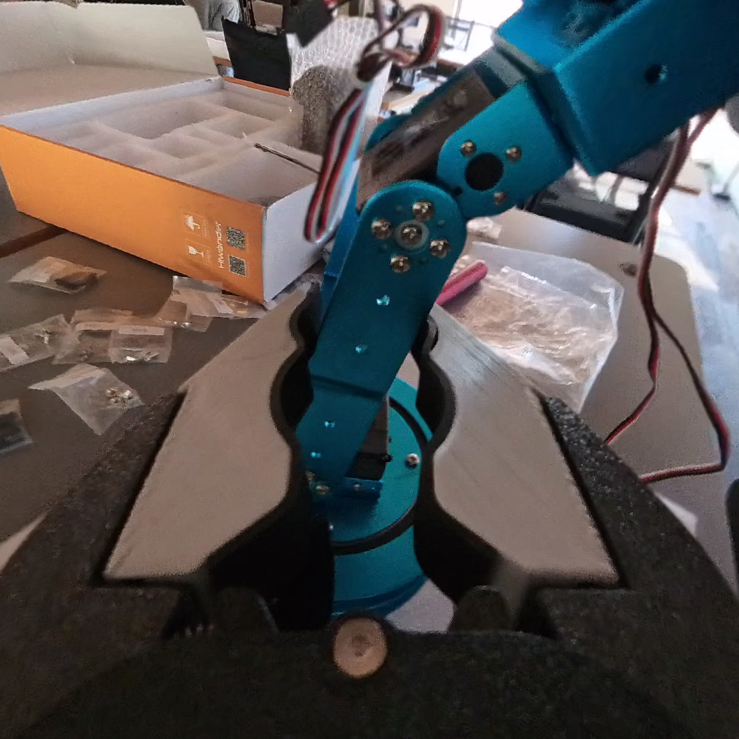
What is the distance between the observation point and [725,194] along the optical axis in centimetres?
448.2

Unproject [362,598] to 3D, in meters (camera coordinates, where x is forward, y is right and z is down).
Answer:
(0.167, -0.003, 0.077)

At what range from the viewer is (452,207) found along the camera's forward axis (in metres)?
0.100

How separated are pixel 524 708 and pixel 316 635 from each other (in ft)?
0.073

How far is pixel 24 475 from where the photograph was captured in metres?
0.259

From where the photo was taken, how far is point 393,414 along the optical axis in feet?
0.726

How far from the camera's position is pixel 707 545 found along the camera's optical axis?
11.50 inches

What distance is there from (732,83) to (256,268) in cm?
32.7

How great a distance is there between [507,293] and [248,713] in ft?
1.519

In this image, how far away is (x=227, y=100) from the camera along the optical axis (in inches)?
24.58

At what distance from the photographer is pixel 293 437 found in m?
0.084

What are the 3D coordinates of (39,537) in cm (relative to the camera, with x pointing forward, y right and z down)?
(6.8, -4.7, 2.3)

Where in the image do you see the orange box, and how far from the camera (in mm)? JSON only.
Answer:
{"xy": [145, 191], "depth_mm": 373}

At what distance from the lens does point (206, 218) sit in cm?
36.4

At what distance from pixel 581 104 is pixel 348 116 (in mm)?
52
